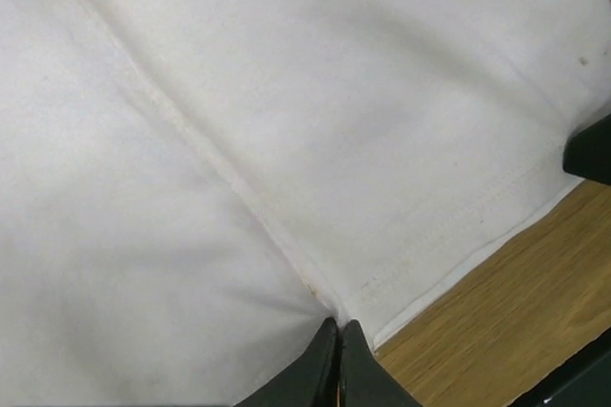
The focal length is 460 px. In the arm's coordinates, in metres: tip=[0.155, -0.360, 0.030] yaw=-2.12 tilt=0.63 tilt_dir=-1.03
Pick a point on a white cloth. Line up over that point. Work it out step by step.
White cloth: at (226, 167)
Spot straight below the gripper: (331, 316)
Error right in the picture ≈ -0.030 m
Error up in the picture ≈ 0.052 m
Picture right, in the arm's axes = (cos(yaw), sin(yaw)) = (cos(-2.12), sin(-2.12)) = (-0.522, -0.853)
Picture up, in the arm's axes = (-sin(yaw), cos(yaw)) = (0.853, -0.522)
Move = error right · picture right + error up · picture up = -0.030 · (-0.522, -0.853) + 0.052 · (0.853, -0.522) = (0.060, -0.002) m
New position = tip + move = (0.155, -0.360) + (0.060, -0.002) = (0.215, -0.362) m
Length of the move = √(0.060² + (-0.002)²) = 0.060 m
Lined up already (within 0.02 m)? 0.060 ≥ 0.02, so no
